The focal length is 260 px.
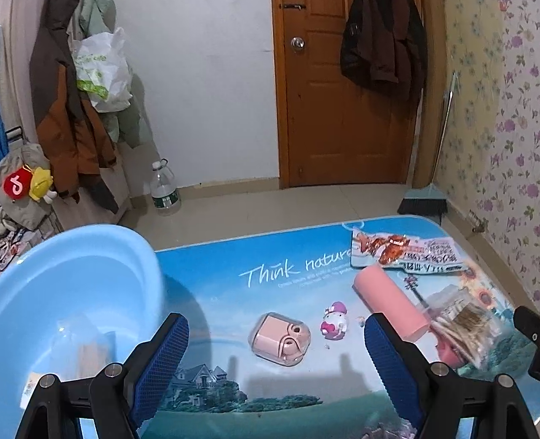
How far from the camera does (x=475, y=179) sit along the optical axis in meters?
1.055

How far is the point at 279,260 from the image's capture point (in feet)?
1.017

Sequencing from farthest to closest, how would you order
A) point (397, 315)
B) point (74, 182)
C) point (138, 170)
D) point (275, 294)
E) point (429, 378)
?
point (138, 170) → point (74, 182) → point (275, 294) → point (397, 315) → point (429, 378)

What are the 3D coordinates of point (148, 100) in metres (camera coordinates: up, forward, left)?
(0.703, 1.266, 0.698)

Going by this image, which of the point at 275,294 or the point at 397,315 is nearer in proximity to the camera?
the point at 397,315

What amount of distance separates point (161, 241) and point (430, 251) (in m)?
1.277

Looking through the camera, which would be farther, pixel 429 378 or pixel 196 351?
pixel 196 351

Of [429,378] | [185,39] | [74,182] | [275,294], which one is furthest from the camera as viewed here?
[185,39]

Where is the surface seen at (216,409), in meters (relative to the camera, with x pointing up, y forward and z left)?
(-0.147, 0.160, 0.043)

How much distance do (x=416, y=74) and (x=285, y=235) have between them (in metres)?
1.366

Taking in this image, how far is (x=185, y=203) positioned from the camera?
1.593m

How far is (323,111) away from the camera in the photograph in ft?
4.587

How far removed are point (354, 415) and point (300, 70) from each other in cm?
148.2

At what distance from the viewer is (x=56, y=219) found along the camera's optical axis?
31.40 inches

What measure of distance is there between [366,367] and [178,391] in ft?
0.536

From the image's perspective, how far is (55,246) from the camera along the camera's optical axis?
0.694ft

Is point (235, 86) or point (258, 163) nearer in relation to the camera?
point (235, 86)

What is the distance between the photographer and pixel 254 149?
1522 millimetres

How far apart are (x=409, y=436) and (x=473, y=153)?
1.451 meters

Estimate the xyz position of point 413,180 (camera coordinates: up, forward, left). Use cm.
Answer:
(29.0, 159.0, -99.1)

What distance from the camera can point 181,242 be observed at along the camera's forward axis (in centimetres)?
126.9

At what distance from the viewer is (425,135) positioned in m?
1.357

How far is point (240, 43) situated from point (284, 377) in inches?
57.67
